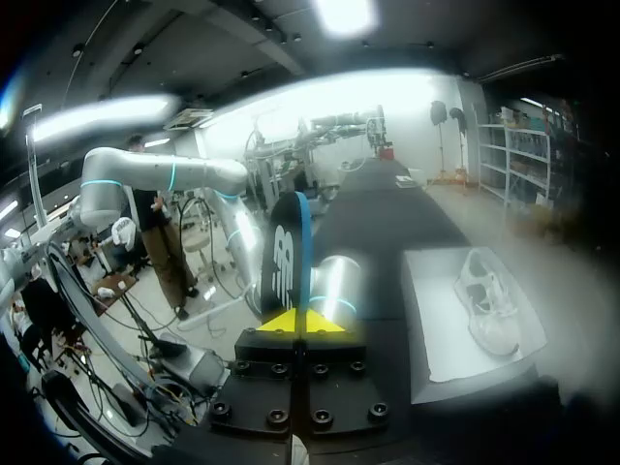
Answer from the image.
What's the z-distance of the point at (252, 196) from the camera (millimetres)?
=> Somewhere near 2075mm.
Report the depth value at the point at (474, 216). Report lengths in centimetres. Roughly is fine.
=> Maybe 229cm.
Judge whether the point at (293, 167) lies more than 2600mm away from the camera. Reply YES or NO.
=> YES
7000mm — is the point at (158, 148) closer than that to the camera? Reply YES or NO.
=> YES
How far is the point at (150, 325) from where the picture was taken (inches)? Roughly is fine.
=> That's 60in.
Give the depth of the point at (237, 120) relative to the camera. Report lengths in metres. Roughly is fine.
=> 4.21m.
